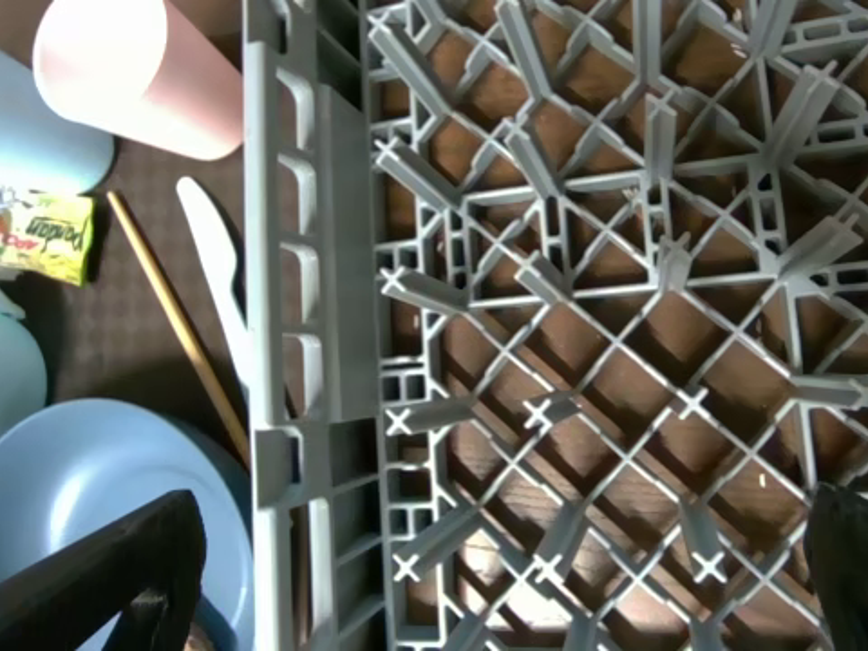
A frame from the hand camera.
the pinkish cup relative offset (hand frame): 0.18 m to the left / 0.06 m up / 0.24 m forward
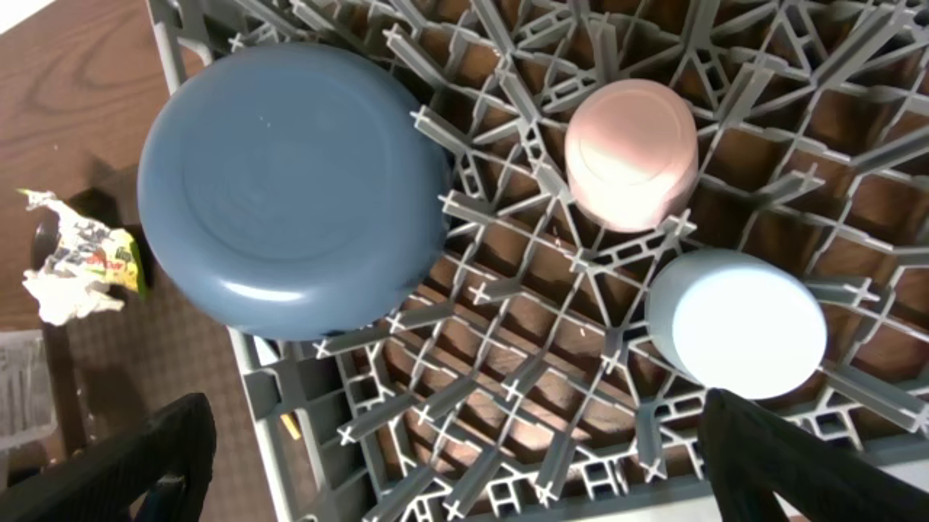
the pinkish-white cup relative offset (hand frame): 0.08 m to the right / 0.03 m up / 0.14 m forward
